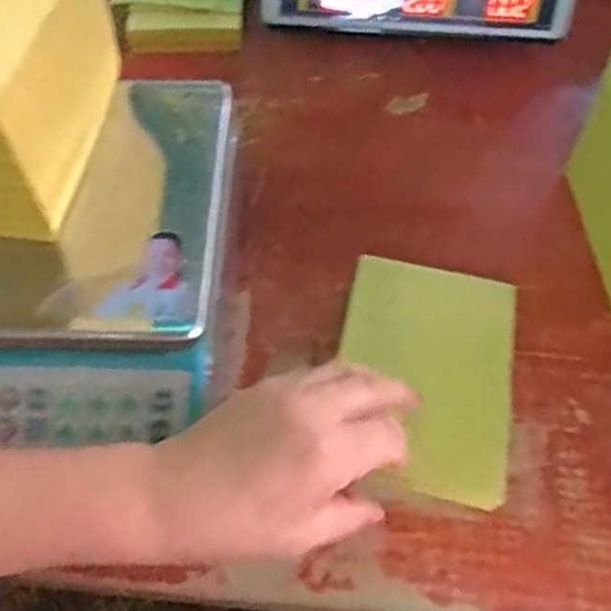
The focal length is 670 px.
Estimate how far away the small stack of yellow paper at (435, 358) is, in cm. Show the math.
Endpoints: (430, 267), (430, 498)
Actual size ≈ 15.5 cm
Apparent size = 498 - 267 = 231 px
Distance = focal length × actual size / apparent size = 670 × 15.5 / 231 = 45.0 cm
